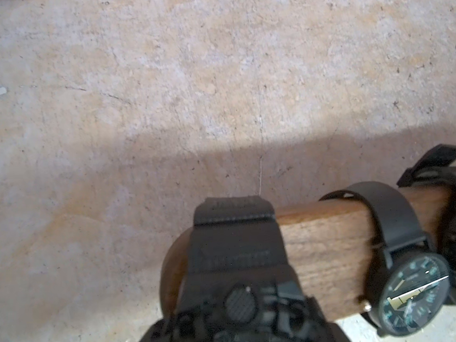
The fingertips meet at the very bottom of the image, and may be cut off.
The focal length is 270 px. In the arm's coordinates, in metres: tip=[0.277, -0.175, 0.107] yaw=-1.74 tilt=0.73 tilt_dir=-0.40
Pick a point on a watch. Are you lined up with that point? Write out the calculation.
Watch: pixel (242, 321)
Going straight down, the gripper lands at: (243, 337)
Offset right in the image ~ -0.006 m
Offset up in the image ~ 0.011 m
Image right, in the arm's axes = (cos(yaw), sin(yaw)) = (cos(-1.74), sin(-1.74)) = (-0.168, -0.986)
Image up, in the arm's axes = (-sin(yaw), cos(yaw)) = (0.986, -0.168)
Move = offset right * image right + offset up * image up = -0.006 * (-0.168, -0.986) + 0.011 * (0.986, -0.168) = (0.012, 0.004) m
Target = tip + move = (0.277, -0.175) + (0.012, 0.004) = (0.289, -0.171) m
Length of the move = sqrt(0.012**2 + 0.004**2) = 0.013 m
Lined up (within 0.02 m)? 0.013 < 0.02, so yes
